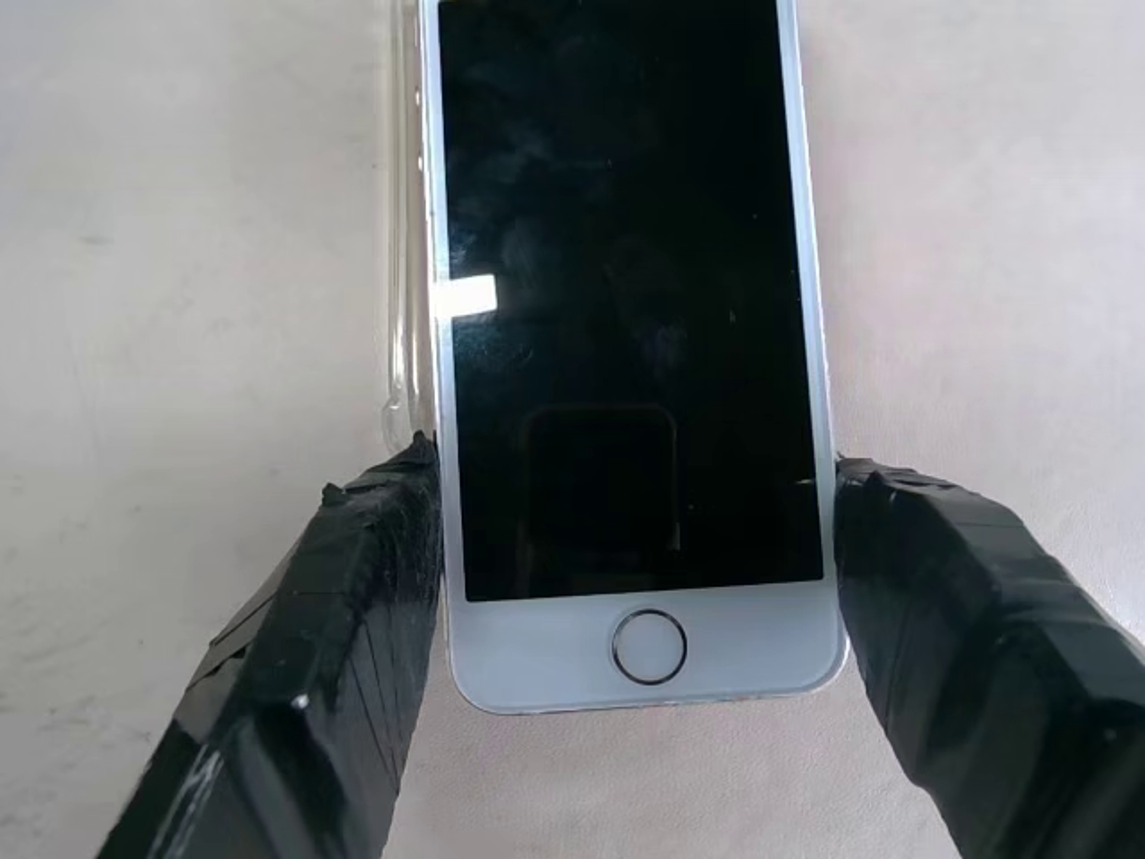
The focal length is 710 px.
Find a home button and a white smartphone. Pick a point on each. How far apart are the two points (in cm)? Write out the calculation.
Home button: pixel (650, 643), depth ~ 9.4 cm
White smartphone: pixel (630, 362), depth ~ 9.5 cm
Gap across the image ~ 3.7 cm
Depth gap = 9.5 - 9.4 = 0.1 cm
Straight-line distance = sqrt(gap across the image**2 + depth gap**2) = sqrt(3.7**2 + 0.1**2) = 3.7 cm
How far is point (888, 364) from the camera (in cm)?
11.4
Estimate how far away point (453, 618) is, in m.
0.094
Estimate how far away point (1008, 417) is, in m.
0.115
